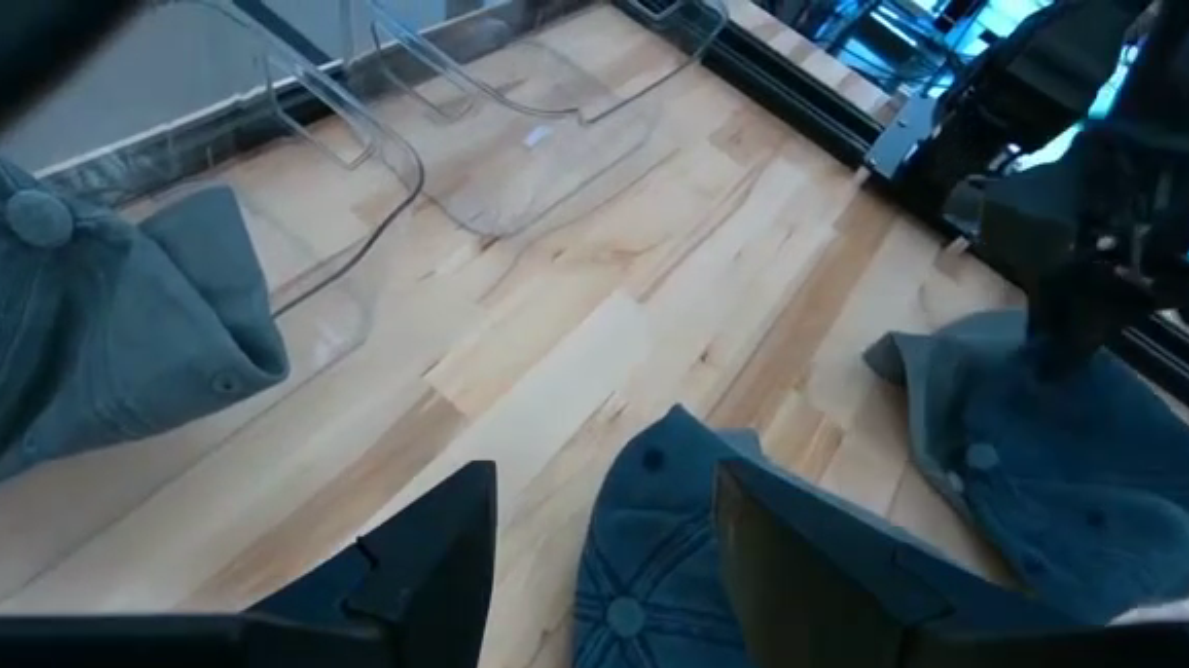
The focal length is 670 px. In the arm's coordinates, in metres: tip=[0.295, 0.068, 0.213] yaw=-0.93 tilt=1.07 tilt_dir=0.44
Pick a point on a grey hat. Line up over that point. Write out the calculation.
Grey hat: at (81, 325)
Going straight down, the gripper lands: below the image
Error right in the image ≈ -0.127 m
Error up in the image ≈ 0.084 m
Image right, in the arm's axes = (cos(yaw), sin(yaw)) = (cos(-0.93), sin(-0.93)) = (0.598, -0.802)
Image up, in the arm's axes = (-sin(yaw), cos(yaw)) = (0.802, 0.598)
Move = error right · image right + error up · image up = -0.127 · (0.598, -0.802) + 0.084 · (0.802, 0.598) = (-0.009, 0.152) m
New position = tip + move = (0.295, 0.068) + (-0.009, 0.152) = (0.286, 0.220) m
Distance to move = √((-0.009)² + 0.152²) = 0.152 m
Lined up before moving (within 0.02 m)? 0.152 ≥ 0.02, so no
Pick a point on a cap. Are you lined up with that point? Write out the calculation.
Cap: at (1060, 459)
Going straight down, the gripper lands: below the image
Error right in the image ≈ 0.371 m
Error up in the image ≈ 0.165 m
Image right, in the arm's axes = (cos(yaw), sin(yaw)) = (cos(-0.93), sin(-0.93)) = (0.598, -0.802)
Image up, in the arm's axes = (-sin(yaw), cos(yaw)) = (0.802, 0.598)
Move = error right · image right + error up · image up = 0.371 · (0.598, -0.802) + 0.165 · (0.802, 0.598) = (0.354, -0.199) m
New position = tip + move = (0.295, 0.068) + (0.354, -0.199) = (0.649, -0.131) m
Distance to move = √(0.354² + (-0.199)²) = 0.406 m
Lined up (within 0.02 m)? 0.406 ≥ 0.02, so no
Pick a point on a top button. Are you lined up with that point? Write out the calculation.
Top button: at (40, 216)
Going straight down, the gripper lands: below the image
Error right in the image ≈ -0.141 m
Error up in the image ≈ 0.102 m
Image right, in the arm's axes = (cos(yaw), sin(yaw)) = (cos(-0.93), sin(-0.93)) = (0.598, -0.802)
Image up, in the arm's axes = (-sin(yaw), cos(yaw)) = (0.802, 0.598)
Move = error right · image right + error up · image up = -0.141 · (0.598, -0.802) + 0.102 · (0.802, 0.598) = (-0.003, 0.174) m
New position = tip + move = (0.295, 0.068) + (-0.003, 0.174) = (0.292, 0.242) m
Distance to move = √((-0.003)² + 0.174²) = 0.174 m
Lined up (within 0.02 m)? 0.174 ≥ 0.02, so no
